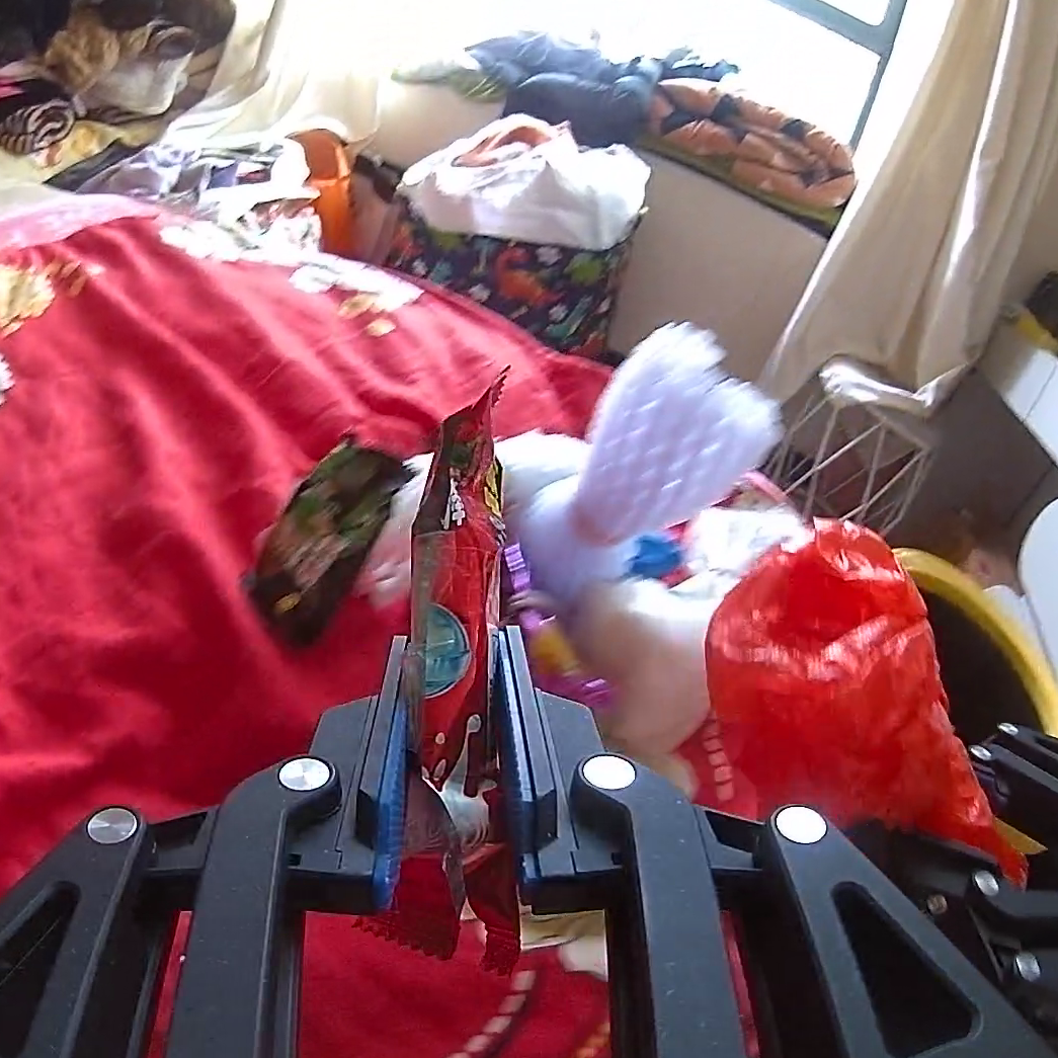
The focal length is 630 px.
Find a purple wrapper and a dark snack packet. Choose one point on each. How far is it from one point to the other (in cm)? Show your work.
Purple wrapper: pixel (556, 645), depth ≈ 21.2 cm
Dark snack packet: pixel (333, 539), depth ≈ 21.5 cm
Offset across the image ≈ 8.6 cm
Depth offset = 21.5 - 21.2 = 0.3 cm
Straight-line distance = sqrt(offset across the image^2 + depth offset^2) = sqrt(8.6^2 + 0.3^2) = 8.6 cm
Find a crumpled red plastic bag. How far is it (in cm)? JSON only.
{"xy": [834, 665], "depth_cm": 9.8}
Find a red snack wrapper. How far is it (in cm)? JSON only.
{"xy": [455, 594], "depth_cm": 10.6}
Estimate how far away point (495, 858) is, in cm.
9.1
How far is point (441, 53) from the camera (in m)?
1.433
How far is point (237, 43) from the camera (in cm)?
129.7
